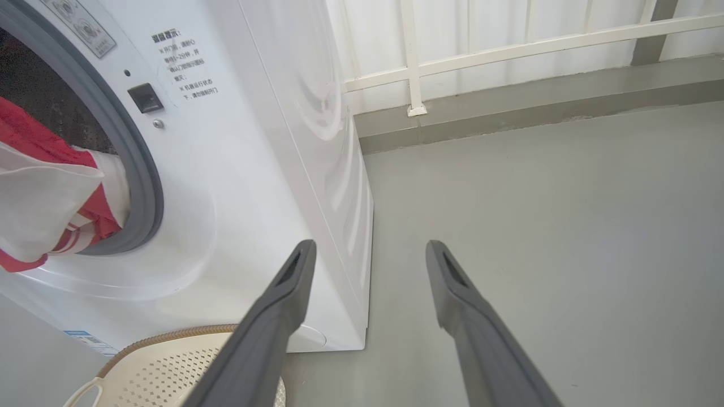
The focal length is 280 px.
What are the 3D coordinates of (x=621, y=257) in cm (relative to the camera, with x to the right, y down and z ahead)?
(46.9, 10.1, 48.5)

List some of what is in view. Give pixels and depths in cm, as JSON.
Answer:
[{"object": "white railing", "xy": [413, 57], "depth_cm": 90.9}, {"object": "low grey kerb", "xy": [509, 108], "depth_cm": 88.2}]

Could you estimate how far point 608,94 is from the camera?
2.648 ft

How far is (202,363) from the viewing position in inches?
18.30

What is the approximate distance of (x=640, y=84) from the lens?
80.0 centimetres

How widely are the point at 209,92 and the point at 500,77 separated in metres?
1.076

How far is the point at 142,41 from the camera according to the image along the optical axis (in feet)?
0.612

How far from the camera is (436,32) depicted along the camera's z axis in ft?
2.947

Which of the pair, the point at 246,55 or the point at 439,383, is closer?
the point at 246,55

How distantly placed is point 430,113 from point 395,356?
0.807 m

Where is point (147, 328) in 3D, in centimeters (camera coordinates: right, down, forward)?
(-36.4, 21.5, 45.8)

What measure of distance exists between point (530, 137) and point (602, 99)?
9.41 inches

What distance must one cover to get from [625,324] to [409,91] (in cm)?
88.5

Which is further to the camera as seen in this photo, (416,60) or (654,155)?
(416,60)

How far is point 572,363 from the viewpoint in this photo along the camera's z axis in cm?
38.5

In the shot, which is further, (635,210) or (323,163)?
(635,210)

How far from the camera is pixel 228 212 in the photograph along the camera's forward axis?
281 mm

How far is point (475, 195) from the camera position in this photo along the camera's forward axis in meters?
0.712
